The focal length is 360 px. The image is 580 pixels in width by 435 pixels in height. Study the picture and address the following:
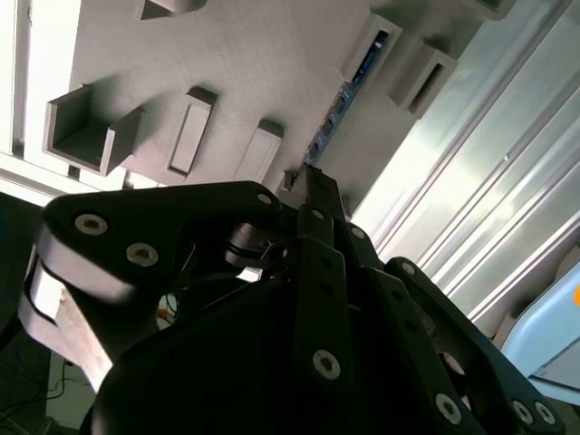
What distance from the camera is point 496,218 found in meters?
0.272

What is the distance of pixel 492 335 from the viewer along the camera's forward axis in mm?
339

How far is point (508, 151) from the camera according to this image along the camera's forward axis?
0.243 m

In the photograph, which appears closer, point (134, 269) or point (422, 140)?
point (134, 269)

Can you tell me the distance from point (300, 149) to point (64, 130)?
0.145 m

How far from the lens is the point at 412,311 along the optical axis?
9.3 cm

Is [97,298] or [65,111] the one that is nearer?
[97,298]

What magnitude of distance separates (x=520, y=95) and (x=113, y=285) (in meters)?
0.253

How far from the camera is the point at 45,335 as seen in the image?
84mm

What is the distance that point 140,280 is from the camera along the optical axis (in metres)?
0.070

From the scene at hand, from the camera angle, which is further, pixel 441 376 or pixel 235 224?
pixel 235 224

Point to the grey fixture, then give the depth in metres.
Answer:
(191, 134), 0.228 metres

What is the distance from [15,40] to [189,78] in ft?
0.356

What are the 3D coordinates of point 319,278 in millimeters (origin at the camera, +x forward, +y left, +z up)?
(89, -8, -16)

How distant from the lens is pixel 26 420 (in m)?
1.883

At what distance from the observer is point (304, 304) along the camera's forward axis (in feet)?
0.256

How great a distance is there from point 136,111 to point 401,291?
0.200 meters

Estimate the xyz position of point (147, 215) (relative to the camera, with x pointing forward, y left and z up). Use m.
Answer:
(0.087, 0.034, 0.000)
